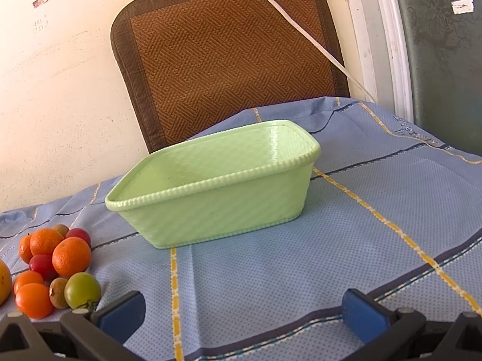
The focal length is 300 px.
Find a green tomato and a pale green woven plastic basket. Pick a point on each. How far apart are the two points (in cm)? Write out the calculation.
Green tomato: pixel (83, 287), depth ≈ 18.5 cm
Pale green woven plastic basket: pixel (244, 179), depth ≈ 20.0 cm
Difference in the image plane ≈ 13.4 cm
Depth difference = 20.0 − 18.5 = 1.5 cm
Total distance = √(difference in the image plane² + depth difference²) = √(13.4² + 1.5²) = 13.5 cm
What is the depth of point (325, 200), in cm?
24.9
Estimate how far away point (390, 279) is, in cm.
15.4
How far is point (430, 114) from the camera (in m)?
0.403
